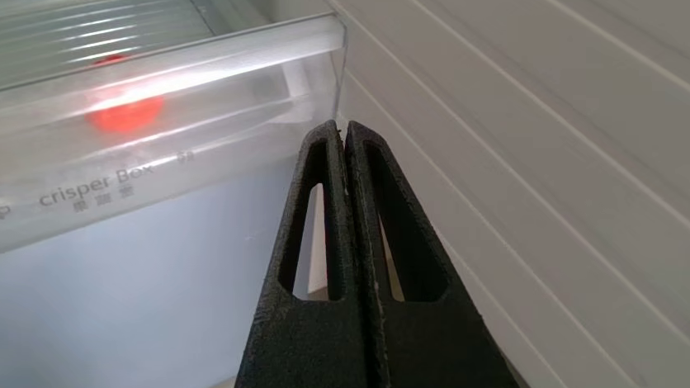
Query: Would point (550, 30) be farther from the viewpoint than point (275, 30)? Write 1 for yes and 0 for no.
Result: 0
Query: Would point (92, 274) be farther from the viewpoint than point (50, 3)? Write 1 for yes and 0 for no.
Result: 1
Query: Would point (581, 116) be farther from the viewpoint than point (152, 141)? Write 1 for yes and 0 for no.
Result: 0
Query: How long would a straight line from point (581, 116) to point (50, 3) be, in centimetres?
Result: about 61.0 centimeters
Query: depth of point (404, 99)
Measure in centimetres.
Result: about 39.2 centimeters
